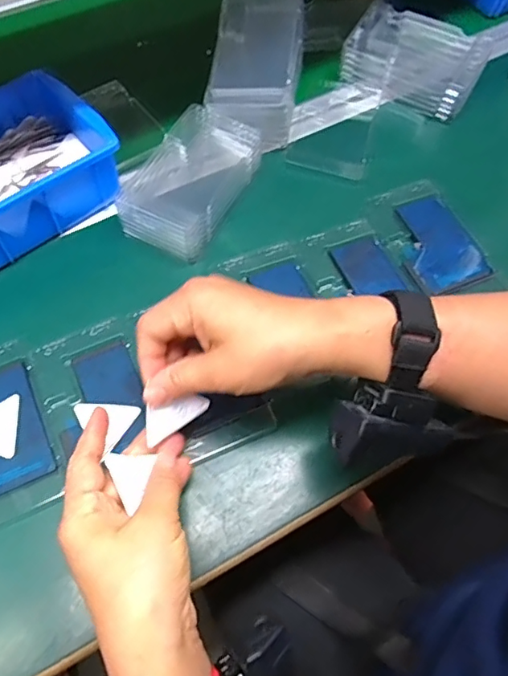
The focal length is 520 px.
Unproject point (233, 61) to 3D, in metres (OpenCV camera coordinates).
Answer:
(-0.019, -0.255, 0.472)

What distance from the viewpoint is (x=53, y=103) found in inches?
17.74

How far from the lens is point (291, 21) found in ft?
1.563

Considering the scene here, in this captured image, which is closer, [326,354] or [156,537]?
[156,537]

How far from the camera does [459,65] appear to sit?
1.812ft

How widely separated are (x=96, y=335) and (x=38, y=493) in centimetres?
11.9

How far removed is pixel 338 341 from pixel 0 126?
376 mm

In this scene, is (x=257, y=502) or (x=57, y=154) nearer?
(x=257, y=502)

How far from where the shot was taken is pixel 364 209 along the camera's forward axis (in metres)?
0.469

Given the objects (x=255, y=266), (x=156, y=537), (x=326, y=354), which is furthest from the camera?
(x=255, y=266)

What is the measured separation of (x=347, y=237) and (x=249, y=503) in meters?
0.236

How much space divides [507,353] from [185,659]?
9.24 inches

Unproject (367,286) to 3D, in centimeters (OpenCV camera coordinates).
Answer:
(9.2, -4.3, 43.5)

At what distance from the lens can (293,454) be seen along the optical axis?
0.373m

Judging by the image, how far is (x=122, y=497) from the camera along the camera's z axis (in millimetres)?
311

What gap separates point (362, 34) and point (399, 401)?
0.401 metres

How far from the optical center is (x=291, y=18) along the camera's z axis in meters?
0.476

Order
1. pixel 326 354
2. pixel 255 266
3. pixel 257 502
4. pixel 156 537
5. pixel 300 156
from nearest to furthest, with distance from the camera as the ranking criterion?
1. pixel 156 537
2. pixel 326 354
3. pixel 257 502
4. pixel 255 266
5. pixel 300 156

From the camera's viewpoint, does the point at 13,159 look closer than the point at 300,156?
Yes

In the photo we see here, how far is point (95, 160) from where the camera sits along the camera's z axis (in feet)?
1.356

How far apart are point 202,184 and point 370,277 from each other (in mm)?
176

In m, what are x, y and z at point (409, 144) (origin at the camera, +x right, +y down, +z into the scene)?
(0.156, -0.196, 0.538)

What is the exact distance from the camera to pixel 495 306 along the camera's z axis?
1.065 feet
